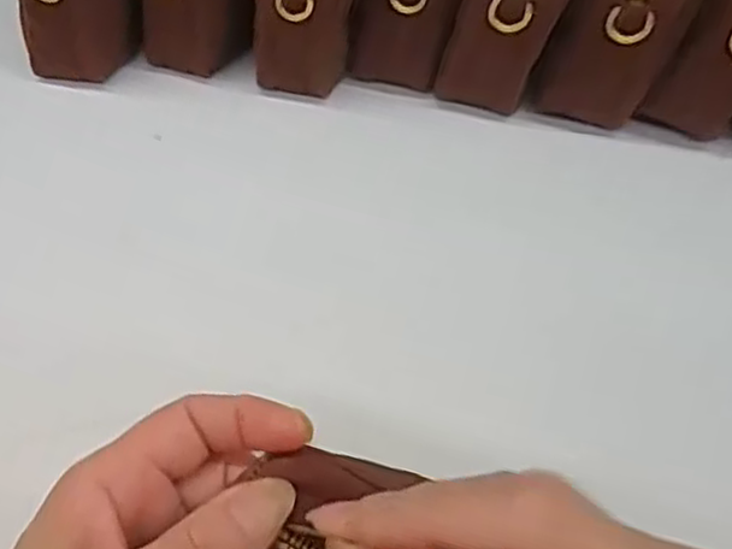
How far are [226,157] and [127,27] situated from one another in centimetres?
12.0

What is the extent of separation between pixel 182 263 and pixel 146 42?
0.17 metres

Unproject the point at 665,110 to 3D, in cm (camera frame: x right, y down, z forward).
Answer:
(17.9, -10.4, 57.0)

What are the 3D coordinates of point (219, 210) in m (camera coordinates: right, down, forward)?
(-0.100, -0.044, 0.555)

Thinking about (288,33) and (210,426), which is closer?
(210,426)

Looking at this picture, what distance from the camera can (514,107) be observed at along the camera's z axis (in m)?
0.58

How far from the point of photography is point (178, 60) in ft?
1.90

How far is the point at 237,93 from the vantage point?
1.858ft

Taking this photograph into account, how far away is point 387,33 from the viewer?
21.63 inches

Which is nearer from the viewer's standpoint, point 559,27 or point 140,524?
point 140,524

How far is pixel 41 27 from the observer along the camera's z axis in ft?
1.73

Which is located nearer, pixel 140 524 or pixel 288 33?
pixel 140 524

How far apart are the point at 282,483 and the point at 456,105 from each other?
0.40 m

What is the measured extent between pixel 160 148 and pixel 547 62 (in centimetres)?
25.1

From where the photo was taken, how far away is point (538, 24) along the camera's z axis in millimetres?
525

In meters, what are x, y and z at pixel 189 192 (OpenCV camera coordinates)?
(-0.119, -0.055, 0.545)

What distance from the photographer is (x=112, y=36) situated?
55.5 centimetres

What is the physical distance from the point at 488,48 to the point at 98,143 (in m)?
0.25

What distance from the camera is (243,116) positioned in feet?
1.84

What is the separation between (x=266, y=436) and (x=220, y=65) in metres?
0.40

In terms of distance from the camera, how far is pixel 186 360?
0.53 m
